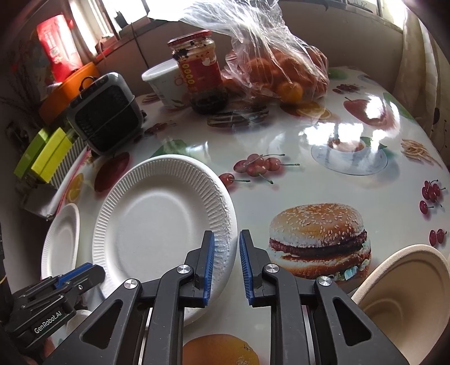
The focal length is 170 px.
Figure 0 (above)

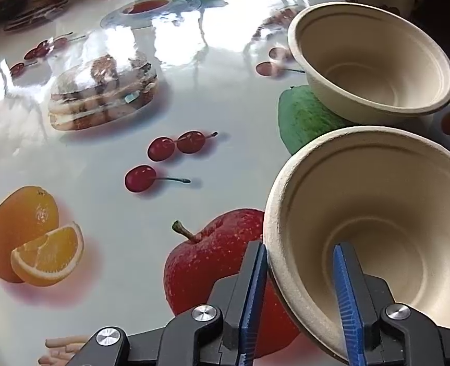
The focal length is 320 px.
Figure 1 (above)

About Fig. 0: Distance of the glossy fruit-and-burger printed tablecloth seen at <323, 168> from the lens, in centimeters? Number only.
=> 15.6
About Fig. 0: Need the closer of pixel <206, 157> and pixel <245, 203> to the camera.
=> pixel <245, 203>
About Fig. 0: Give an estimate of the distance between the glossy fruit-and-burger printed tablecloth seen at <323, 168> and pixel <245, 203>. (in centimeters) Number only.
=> 9.0
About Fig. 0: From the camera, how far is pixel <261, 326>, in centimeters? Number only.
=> 9.6
